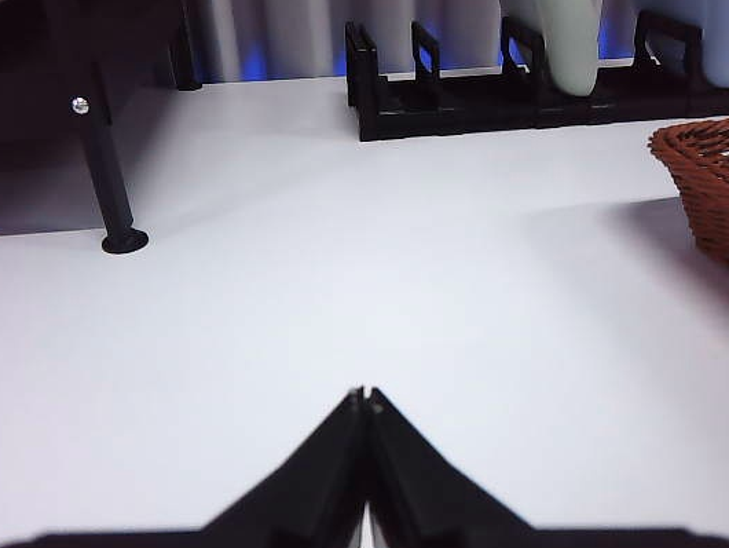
In terms of distance to the camera, which is greater: the point at x=674, y=145 or the point at x=3, y=371? Answer: The point at x=674, y=145
Along the viewing direction, how far away is the point at x=161, y=95? Answer: 69.9 cm
How far does the point at x=151, y=119 lie from the point of view of this shot? Answer: 63.2 cm
